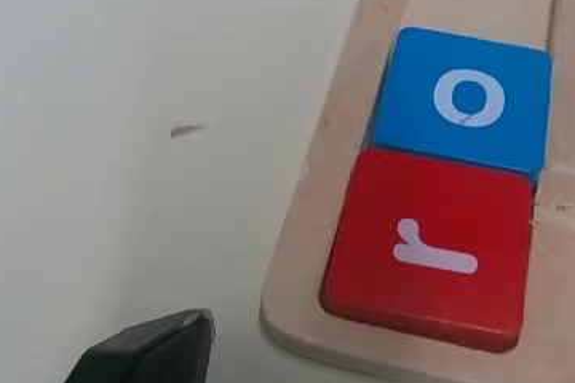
* **the red square tile at (433, 238) distance from viewpoint:** 11 cm.
* **grip width for the red square tile at (433, 238):** 3 cm.
* **the blue block at (465, 98) grasp width:** 3 cm.
* **sensor-to-blue block at (465, 98) distance:** 12 cm.
* **3D distance between the red square tile at (433, 238) and the blue block at (465, 98):** 3 cm.
